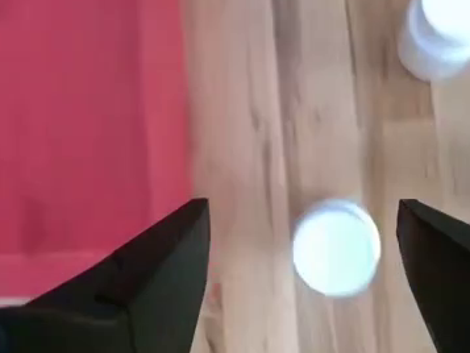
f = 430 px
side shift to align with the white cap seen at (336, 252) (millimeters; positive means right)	18
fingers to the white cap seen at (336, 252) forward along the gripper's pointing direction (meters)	0.055
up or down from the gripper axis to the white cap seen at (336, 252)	down
